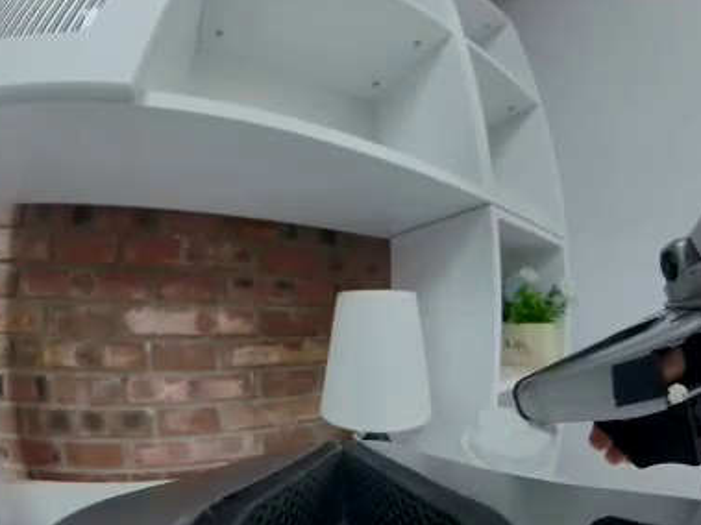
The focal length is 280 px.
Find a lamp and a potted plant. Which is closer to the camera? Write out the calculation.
Lamp: pixel (374, 383), depth ≈ 32.1 cm
Potted plant: pixel (531, 311), depth ≈ 44.3 cm
Compare the depths: 32.1 < 44.3
Closer: lamp
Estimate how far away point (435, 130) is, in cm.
40.0
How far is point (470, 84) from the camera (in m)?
0.340
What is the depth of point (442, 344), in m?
0.415
